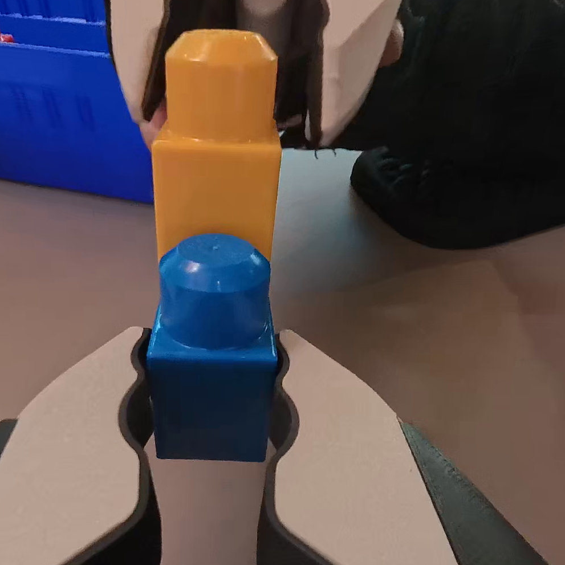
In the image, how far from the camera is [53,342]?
24.9 cm

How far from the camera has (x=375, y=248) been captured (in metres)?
0.34

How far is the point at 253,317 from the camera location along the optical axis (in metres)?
0.11

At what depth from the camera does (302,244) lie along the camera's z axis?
13.21 inches

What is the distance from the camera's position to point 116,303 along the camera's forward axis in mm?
277

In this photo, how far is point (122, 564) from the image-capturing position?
6.0cm

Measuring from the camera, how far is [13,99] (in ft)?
1.01
